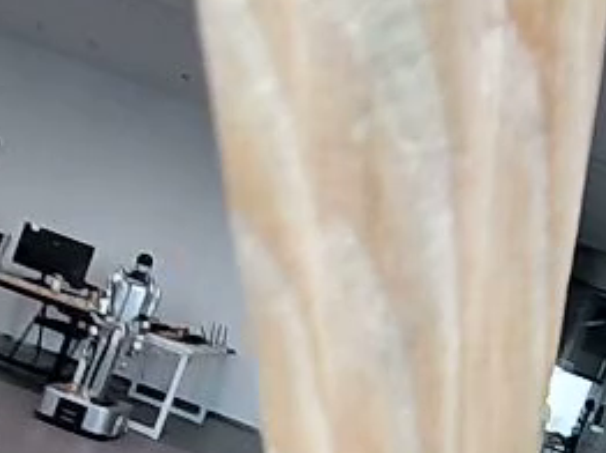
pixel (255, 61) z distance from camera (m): 0.061
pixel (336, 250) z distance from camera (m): 0.067
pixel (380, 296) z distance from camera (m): 0.067
